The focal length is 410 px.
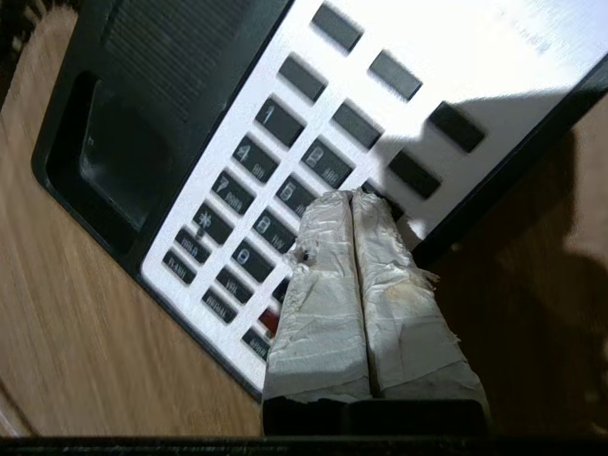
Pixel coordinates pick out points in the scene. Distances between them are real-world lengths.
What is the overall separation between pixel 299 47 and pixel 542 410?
163 millimetres

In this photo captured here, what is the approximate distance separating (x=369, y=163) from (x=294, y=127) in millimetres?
27

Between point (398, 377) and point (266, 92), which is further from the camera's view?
point (266, 92)

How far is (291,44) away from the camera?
0.124m

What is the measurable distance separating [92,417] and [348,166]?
210 mm

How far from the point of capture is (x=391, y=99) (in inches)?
4.61

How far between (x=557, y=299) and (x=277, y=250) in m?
0.104

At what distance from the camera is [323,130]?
12.8cm

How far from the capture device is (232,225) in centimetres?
15.1

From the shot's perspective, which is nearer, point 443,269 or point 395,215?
point 395,215

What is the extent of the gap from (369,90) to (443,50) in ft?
0.073

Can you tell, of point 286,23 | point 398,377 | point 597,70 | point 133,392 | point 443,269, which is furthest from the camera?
point 133,392

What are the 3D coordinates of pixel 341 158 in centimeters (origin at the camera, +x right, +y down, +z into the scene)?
(1.1, -2.1, 12.8)

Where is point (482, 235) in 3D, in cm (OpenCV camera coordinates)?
(6.7, 0.3, 15.2)

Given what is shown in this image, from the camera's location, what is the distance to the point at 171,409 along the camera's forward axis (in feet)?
0.688

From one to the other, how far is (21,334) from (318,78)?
8.90 inches

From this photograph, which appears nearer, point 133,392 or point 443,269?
point 443,269

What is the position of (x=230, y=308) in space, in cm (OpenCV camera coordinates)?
(-2.9, 3.2, 16.0)

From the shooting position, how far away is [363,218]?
0.357 feet

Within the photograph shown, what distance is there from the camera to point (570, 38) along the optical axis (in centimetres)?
9.7

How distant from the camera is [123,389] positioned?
0.218 metres

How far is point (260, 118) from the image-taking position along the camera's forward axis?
134 millimetres

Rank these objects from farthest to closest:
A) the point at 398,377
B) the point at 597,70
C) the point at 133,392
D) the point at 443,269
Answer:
1. the point at 133,392
2. the point at 443,269
3. the point at 597,70
4. the point at 398,377
